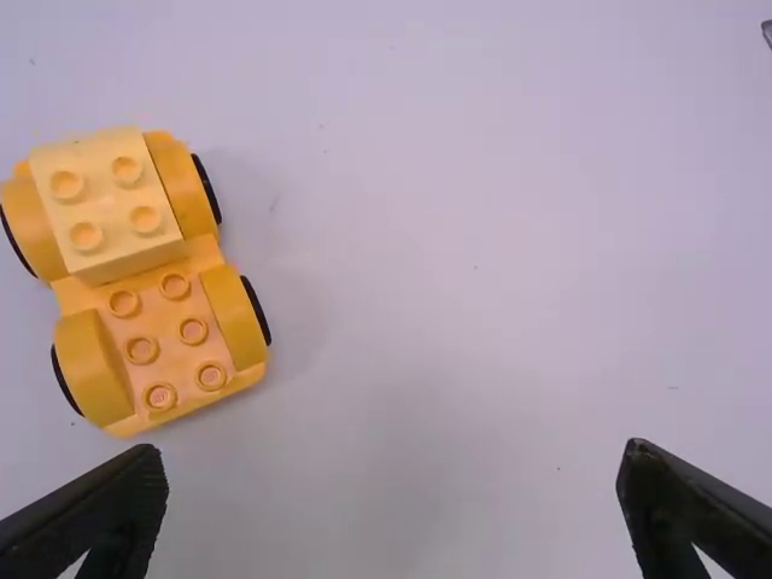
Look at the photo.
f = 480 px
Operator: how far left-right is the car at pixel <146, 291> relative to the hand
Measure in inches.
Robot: Around 3.1 inches to the left.
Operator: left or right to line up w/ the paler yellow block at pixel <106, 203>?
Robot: Left, as far as I can tell.
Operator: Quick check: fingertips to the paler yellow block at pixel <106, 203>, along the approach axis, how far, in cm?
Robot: Roughly 6.3 centimetres ahead of the tips.
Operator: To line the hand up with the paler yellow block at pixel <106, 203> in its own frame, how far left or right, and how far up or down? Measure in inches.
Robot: It's 3.2 inches to the left and 1.5 inches up.
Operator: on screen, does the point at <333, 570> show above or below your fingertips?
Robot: In the shot, the point at <333, 570> is below the fingertips.
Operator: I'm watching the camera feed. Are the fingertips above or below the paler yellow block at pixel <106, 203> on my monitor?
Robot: The fingertips appear below the paler yellow block at pixel <106, 203> in the image.
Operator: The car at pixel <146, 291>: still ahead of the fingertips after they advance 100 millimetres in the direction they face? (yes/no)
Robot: No
